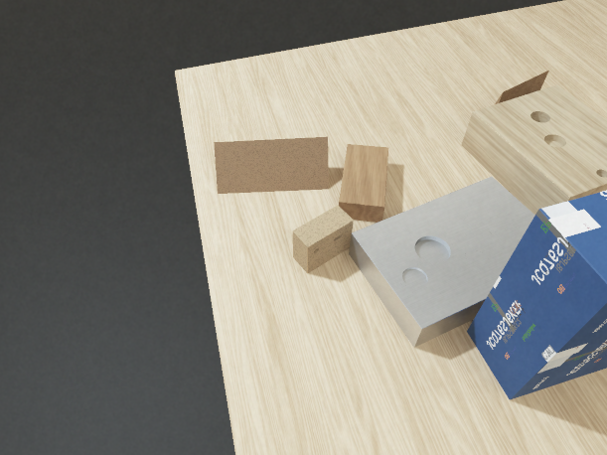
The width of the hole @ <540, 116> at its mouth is 0.025 metres.
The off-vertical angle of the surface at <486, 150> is 0°.
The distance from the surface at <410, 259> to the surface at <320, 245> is 0.102 metres.
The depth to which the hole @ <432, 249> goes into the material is 0.008 metres.
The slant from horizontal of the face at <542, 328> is 90°.
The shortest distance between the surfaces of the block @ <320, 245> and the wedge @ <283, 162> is 0.079 metres.
